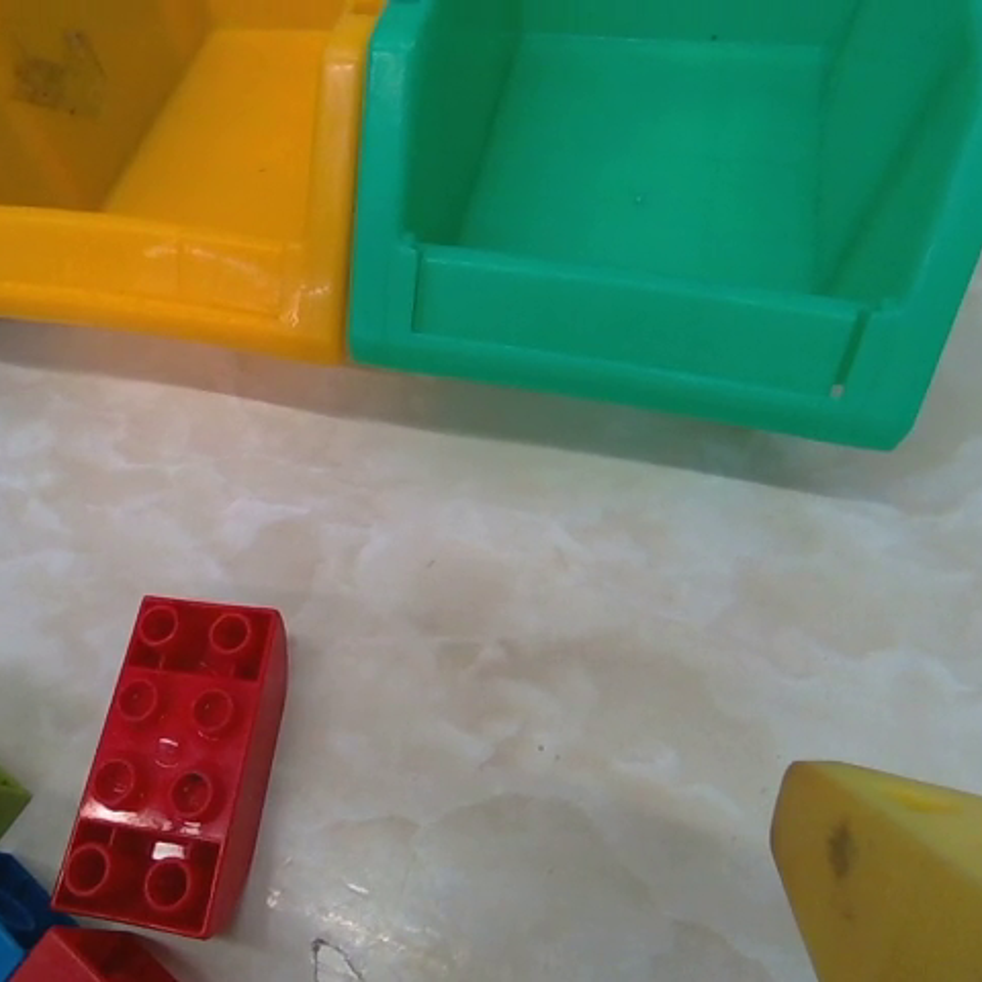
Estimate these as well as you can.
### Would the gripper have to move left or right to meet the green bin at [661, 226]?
From what I can see, right.

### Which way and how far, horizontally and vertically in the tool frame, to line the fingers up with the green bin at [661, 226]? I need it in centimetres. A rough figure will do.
To line the gripper up with the green bin at [661, 226] in its own frame, it should move 8 centimetres to the right and 4 centimetres up.

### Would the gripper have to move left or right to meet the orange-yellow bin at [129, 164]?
From what I can see, left.

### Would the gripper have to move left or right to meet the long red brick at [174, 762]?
From what I can see, left.

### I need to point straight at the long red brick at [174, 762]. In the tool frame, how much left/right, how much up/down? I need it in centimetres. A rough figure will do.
The sideways and vertical offset from the gripper's axis to the long red brick at [174, 762] is 4 centimetres to the left and 4 centimetres down.

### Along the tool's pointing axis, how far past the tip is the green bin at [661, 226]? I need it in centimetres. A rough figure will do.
About 17 centimetres, forward only.

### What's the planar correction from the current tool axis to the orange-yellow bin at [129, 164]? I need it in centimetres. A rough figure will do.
Go 8 centimetres to the left and 6 centimetres up.

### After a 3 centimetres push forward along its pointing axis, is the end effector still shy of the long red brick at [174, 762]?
Yes.

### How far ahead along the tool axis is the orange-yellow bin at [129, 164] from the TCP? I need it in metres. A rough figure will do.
Approx. 0.23 metres.

